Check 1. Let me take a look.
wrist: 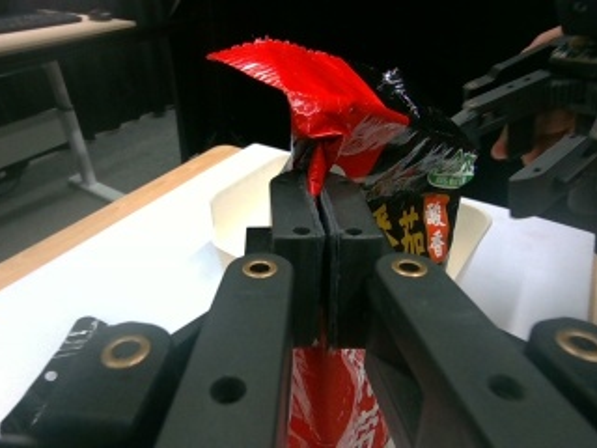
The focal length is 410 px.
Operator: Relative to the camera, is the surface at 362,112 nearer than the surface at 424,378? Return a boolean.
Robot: false
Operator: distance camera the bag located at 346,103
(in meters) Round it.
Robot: 0.10 m
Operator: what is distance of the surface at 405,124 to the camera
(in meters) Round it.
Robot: 0.12 m
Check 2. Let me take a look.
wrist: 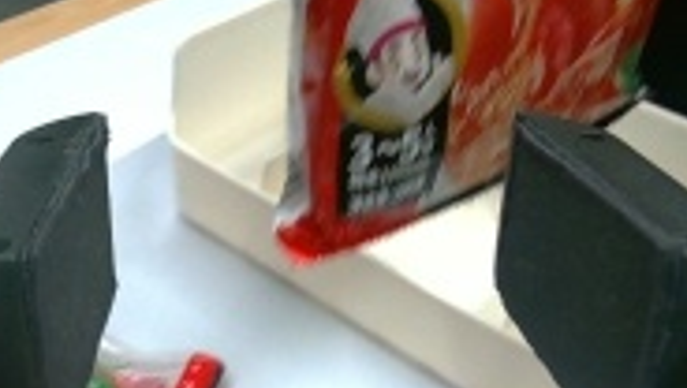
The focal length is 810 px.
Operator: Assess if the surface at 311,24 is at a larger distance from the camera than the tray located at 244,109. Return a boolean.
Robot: false
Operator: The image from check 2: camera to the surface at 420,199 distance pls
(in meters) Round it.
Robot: 0.26 m
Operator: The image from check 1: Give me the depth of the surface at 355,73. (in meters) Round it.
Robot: 0.13 m
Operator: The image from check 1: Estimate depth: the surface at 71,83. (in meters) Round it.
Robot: 2.12 m
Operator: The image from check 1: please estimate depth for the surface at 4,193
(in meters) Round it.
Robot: 1.88 m
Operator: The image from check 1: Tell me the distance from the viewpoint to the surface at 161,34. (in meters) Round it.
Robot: 1.31 m
